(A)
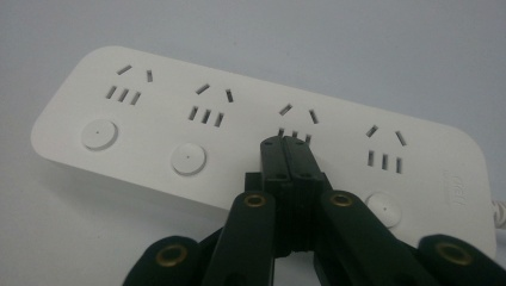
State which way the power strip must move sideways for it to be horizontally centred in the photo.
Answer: right
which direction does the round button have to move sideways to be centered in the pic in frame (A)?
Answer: right
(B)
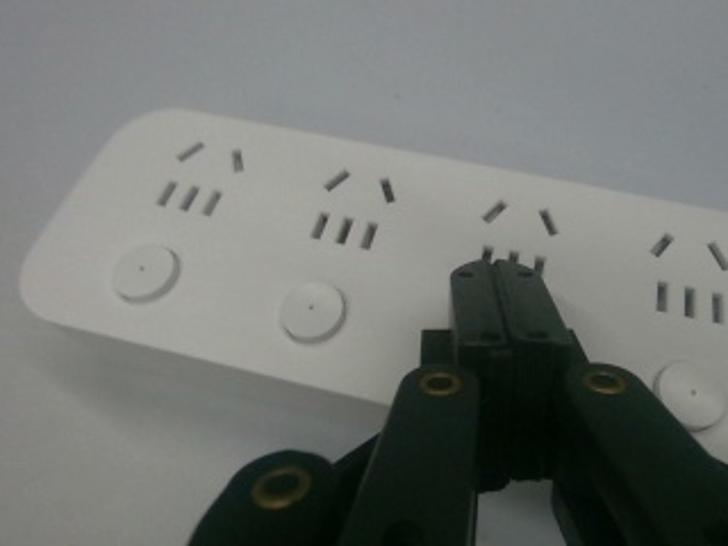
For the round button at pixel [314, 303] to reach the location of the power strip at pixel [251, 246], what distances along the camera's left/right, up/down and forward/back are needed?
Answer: 0.017 m to the left / 0.013 m up / 0.008 m forward
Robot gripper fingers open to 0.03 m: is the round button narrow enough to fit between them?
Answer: yes
